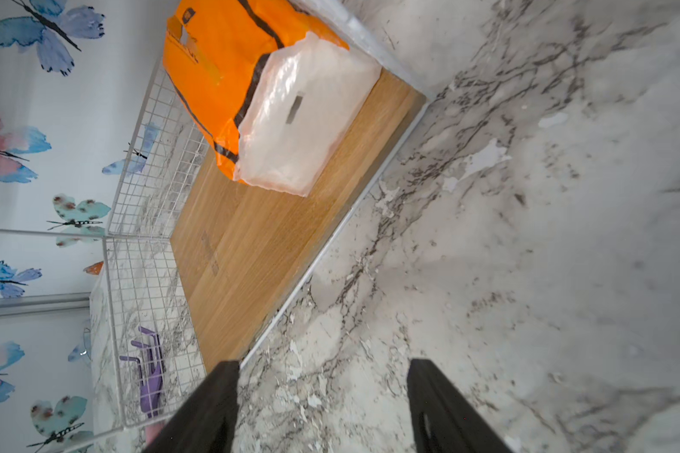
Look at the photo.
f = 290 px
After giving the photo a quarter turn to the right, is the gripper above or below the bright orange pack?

below

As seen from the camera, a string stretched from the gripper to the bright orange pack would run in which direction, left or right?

left

